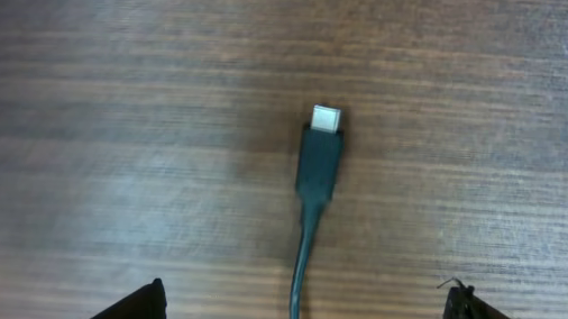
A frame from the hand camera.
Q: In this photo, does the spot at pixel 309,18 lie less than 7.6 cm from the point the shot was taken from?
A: No.
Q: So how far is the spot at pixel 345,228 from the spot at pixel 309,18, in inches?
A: The distance is about 2.7 in.
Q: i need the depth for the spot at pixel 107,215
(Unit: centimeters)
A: Depth: 13.4 cm.
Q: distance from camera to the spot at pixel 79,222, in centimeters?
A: Roughly 13.6 cm from the viewpoint.
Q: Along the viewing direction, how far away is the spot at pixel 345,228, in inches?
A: Around 4.9 in.
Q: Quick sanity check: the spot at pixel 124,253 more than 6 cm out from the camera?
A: Yes.
